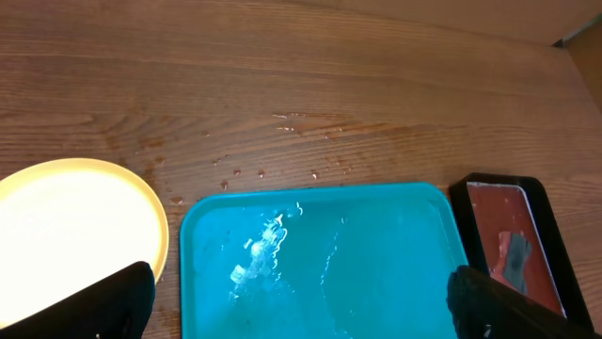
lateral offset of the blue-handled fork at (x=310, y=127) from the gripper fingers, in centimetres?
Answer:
This photo doesn't show any blue-handled fork.
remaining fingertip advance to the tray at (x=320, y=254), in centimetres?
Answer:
25.0 cm
